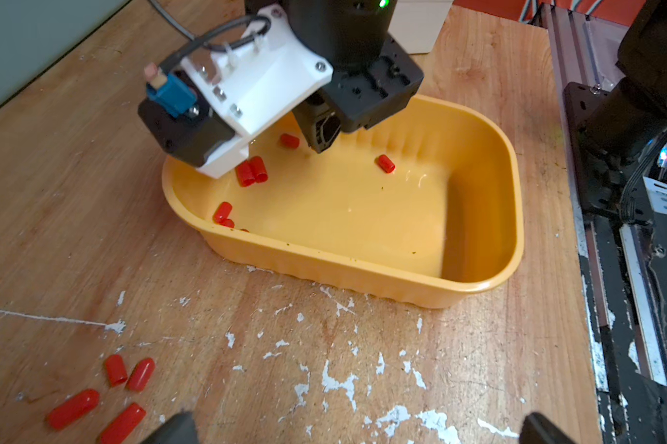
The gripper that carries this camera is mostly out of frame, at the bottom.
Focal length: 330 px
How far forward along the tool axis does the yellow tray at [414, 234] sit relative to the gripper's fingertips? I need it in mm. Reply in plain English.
The approach depth from the fingertips to the yellow tray at [414, 234] is about 198 mm.
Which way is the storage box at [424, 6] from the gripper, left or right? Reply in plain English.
The side of the gripper that the storage box at [424, 6] is on is the right.
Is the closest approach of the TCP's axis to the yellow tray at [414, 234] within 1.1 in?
no
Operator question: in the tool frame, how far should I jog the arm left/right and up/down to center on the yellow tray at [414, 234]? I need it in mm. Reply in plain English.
To line the gripper up with the yellow tray at [414, 234] in its own frame, it should move 54 mm right and 36 mm down.
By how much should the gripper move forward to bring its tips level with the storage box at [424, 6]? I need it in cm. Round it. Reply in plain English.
Looking down the gripper's axis, the fingertips are behind the storage box at [424, 6] by 39 cm.
